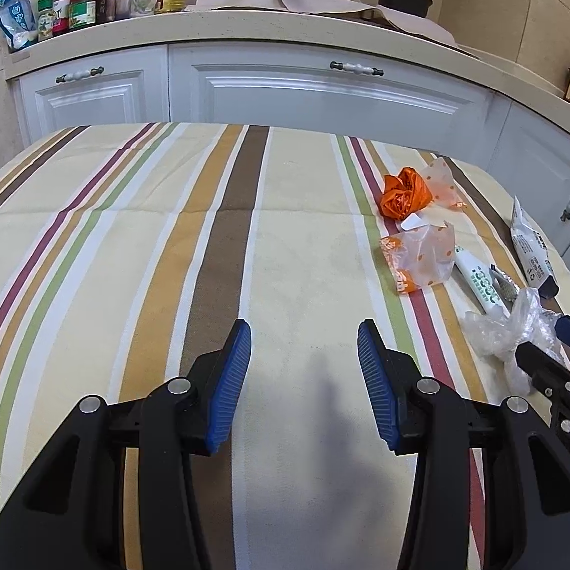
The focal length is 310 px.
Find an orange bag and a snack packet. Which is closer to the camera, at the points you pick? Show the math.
Orange bag: at (405, 194), depth: about 26.2 cm
Snack packet: at (419, 257), depth: about 20.6 cm
Comparison: 20.6 < 26.2
Closer to the camera: snack packet
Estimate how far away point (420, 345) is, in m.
0.179
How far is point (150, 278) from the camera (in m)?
0.190
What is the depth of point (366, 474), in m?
0.118
